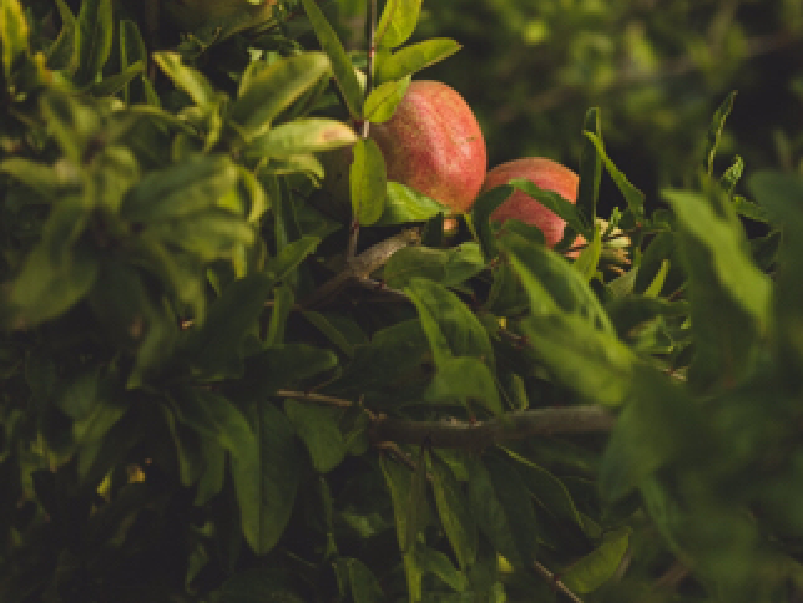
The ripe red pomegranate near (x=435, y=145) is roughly 7.8 centimetres across.
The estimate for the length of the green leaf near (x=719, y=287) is 7.2 centimetres.
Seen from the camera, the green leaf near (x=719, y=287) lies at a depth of 48.3 centimetres.
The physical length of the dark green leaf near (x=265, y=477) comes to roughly 6.7 centimetres.
